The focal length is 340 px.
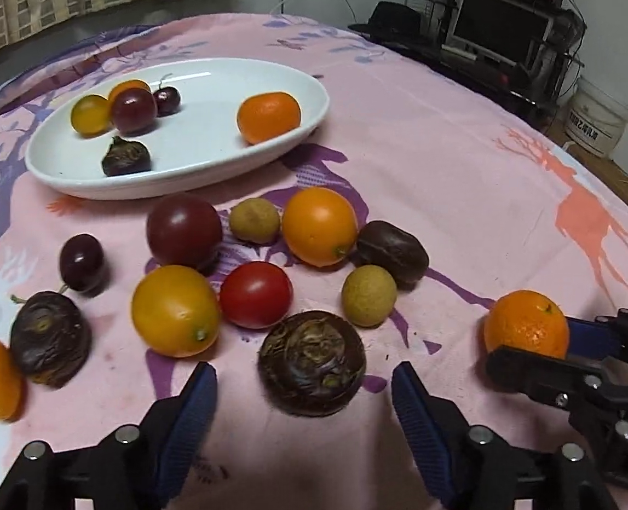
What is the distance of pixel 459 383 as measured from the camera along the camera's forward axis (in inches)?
5.27

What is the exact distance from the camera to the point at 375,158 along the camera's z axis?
0.249m

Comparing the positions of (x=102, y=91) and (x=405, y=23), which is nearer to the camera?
(x=102, y=91)

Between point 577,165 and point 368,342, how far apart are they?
1.267 feet

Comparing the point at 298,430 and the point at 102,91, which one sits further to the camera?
the point at 102,91

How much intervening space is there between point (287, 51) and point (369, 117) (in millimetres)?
259

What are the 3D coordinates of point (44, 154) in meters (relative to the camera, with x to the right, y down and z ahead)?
(-0.211, -0.087, 0.196)

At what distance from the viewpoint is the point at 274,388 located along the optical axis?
115 millimetres

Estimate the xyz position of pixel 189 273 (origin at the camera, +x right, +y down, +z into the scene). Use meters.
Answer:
(-0.049, 0.007, 0.126)

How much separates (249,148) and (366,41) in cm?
48.7

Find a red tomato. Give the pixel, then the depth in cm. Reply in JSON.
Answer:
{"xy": [256, 294], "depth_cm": 13.3}

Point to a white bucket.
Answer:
[598,116]

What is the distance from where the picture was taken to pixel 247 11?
93.4 centimetres

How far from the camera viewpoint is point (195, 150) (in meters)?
0.231

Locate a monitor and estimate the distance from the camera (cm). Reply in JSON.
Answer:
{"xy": [505, 34], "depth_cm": 100.5}

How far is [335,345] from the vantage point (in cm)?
12.2

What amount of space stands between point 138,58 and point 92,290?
472mm

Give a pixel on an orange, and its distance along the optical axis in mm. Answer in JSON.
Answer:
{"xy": [268, 116], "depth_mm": 212}

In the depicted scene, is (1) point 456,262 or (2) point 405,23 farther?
(2) point 405,23

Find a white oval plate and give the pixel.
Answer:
(209, 155)

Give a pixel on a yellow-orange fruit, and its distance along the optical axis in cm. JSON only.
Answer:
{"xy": [175, 311], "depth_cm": 11.5}

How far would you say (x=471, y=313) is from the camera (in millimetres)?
162

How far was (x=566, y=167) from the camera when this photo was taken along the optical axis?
0.302 m
